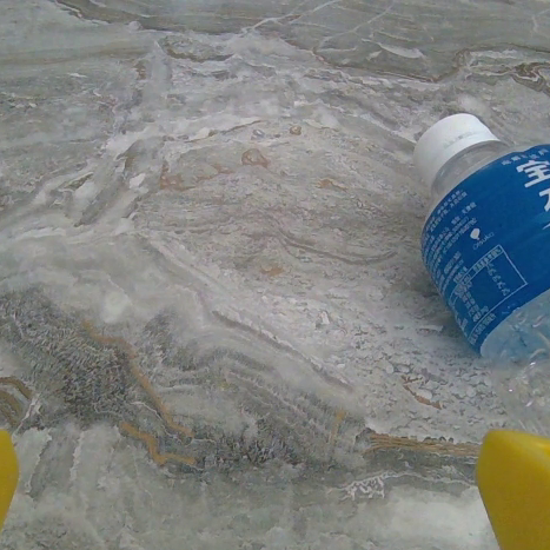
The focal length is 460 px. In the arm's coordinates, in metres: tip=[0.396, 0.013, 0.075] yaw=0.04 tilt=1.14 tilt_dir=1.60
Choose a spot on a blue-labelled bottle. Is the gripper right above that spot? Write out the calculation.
Blue-labelled bottle: pixel (517, 234)
Spot straight below the gripper: (243, 523)
Error right in the picture ≈ 0.081 m
Error up in the picture ≈ 0.065 m
Picture right, in the arm's axes = (cos(yaw), sin(yaw)) = (cos(0.04), sin(0.04)) = (0.999, 0.040)
Picture up, in the arm's axes = (-sin(yaw), cos(yaw)) = (-0.040, 0.999)
Move = error right · picture right + error up · picture up = 0.081 · (0.999, 0.040) + 0.065 · (-0.040, 0.999) = (0.078, 0.068) m
Goal = tip + move = (0.396, 0.013) + (0.078, 0.068) = (0.474, 0.081) m
Length of the move = √(0.078² + 0.068²) = 0.103 m
Lined up (within 0.02 m)? 0.103 ≥ 0.02, so no
